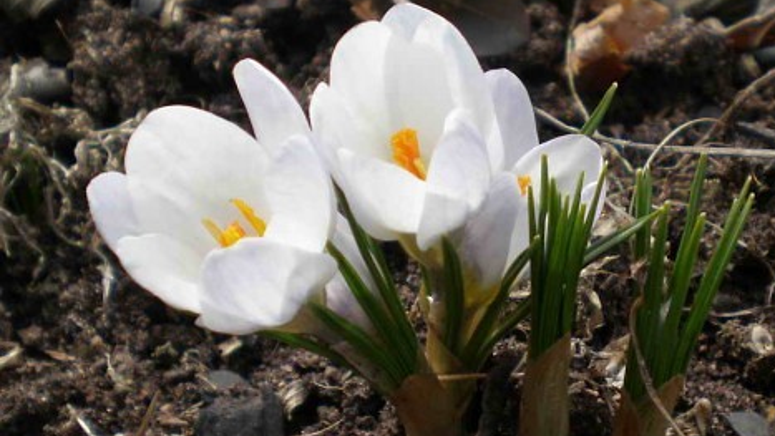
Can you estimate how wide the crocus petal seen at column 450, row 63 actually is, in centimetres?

1.5cm

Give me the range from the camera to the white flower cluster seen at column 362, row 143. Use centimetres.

32.6cm

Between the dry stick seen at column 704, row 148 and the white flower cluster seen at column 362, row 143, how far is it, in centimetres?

8.5cm

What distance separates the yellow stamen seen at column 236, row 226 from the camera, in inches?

12.9in

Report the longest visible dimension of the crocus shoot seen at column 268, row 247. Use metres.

0.082m

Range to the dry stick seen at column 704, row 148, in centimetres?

37.3cm

